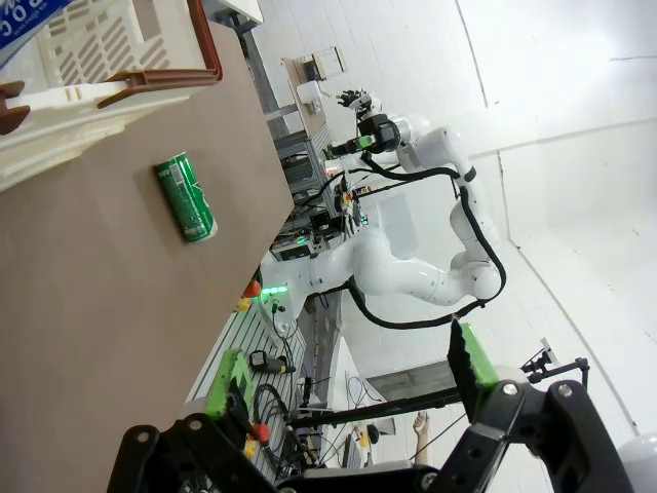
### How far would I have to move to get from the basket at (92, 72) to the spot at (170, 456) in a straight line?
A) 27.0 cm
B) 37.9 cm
B)

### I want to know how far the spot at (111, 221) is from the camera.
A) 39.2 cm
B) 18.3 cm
A)

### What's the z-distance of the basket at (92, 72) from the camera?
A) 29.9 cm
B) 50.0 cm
A)

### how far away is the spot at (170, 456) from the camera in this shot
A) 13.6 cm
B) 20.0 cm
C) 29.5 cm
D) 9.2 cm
D)

